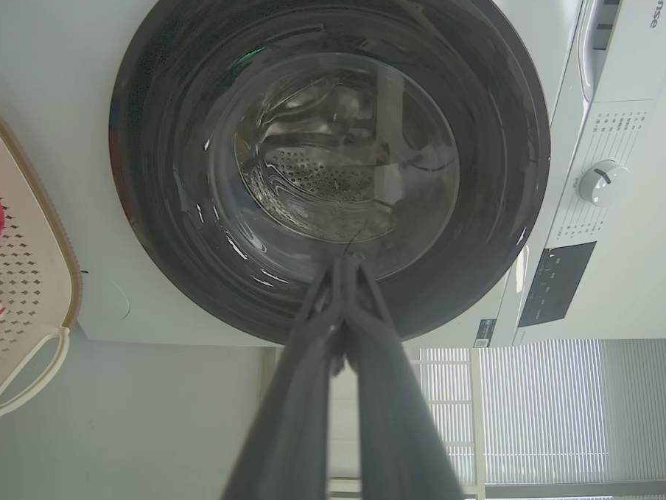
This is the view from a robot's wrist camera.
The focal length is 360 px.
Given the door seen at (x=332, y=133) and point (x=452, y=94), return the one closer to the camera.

Point (x=452, y=94)

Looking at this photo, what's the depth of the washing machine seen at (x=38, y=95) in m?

0.422 meters

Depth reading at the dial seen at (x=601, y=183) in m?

0.410 meters

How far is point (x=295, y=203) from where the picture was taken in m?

0.518 meters

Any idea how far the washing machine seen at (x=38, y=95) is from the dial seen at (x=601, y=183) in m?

0.677 meters

